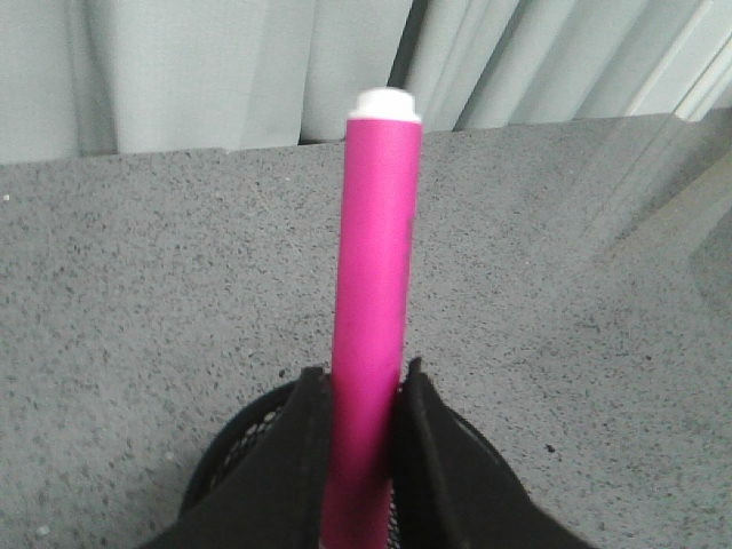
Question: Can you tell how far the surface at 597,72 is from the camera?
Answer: 61.7 cm

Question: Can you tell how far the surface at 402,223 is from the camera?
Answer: 10.4 cm

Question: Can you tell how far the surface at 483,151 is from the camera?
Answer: 50.6 cm

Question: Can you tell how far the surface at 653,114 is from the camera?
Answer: 74.2 cm

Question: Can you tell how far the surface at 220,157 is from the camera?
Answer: 37.0 cm

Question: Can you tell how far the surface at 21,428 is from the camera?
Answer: 21.2 cm

